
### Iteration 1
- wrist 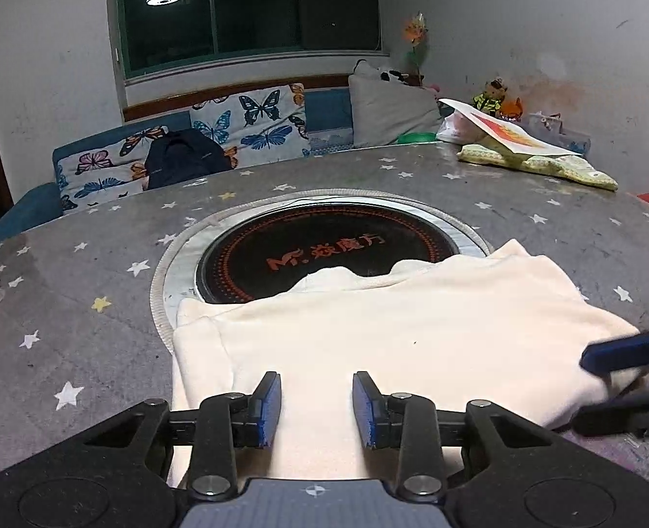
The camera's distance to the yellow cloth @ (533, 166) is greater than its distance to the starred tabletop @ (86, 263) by 194 mm.
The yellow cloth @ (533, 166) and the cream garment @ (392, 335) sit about 514 mm from each other.

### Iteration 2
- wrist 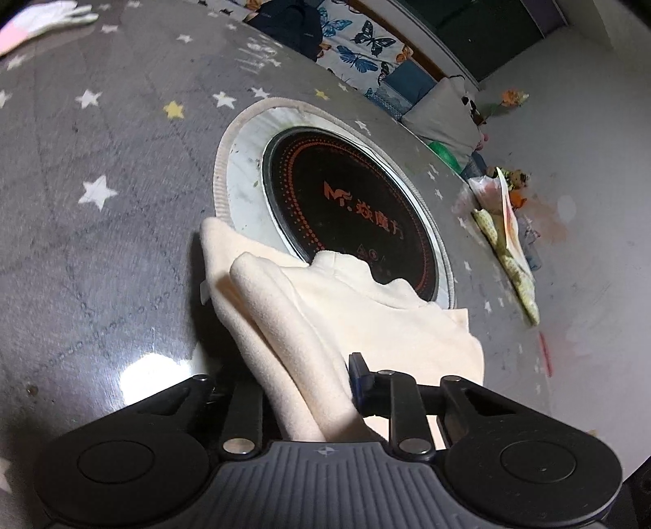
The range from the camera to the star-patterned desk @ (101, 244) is 125 mm.
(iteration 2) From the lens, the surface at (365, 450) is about 61 mm away.
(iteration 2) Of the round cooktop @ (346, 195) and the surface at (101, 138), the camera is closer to the surface at (101, 138).
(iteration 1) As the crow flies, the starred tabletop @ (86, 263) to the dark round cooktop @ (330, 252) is 269 mm.
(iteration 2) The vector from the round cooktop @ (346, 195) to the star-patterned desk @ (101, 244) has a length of 230 mm.
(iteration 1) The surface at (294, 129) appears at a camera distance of 1779 mm.
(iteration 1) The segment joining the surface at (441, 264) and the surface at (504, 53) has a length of 2082 mm.
